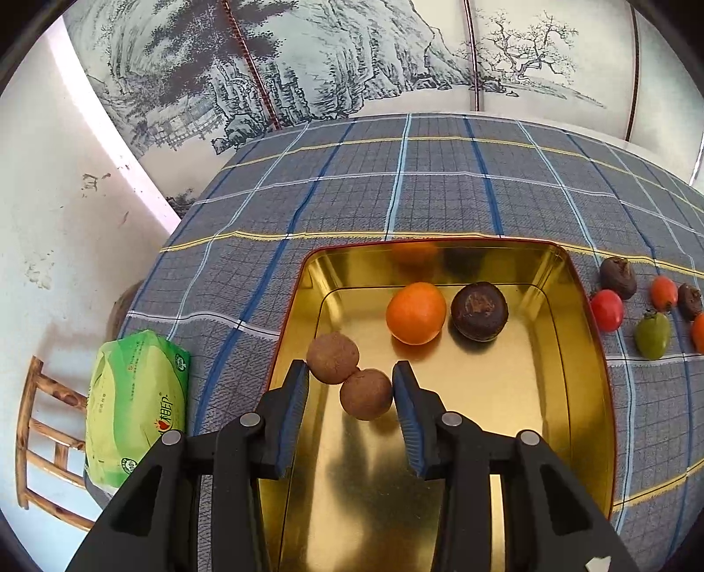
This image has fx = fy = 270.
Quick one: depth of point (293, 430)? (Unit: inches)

The camera is 3.2 inches from point (293, 430).

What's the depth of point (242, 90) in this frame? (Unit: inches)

18.4 inches.

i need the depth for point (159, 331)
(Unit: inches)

9.5 inches.

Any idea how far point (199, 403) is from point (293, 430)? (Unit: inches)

Around 4.8 inches.

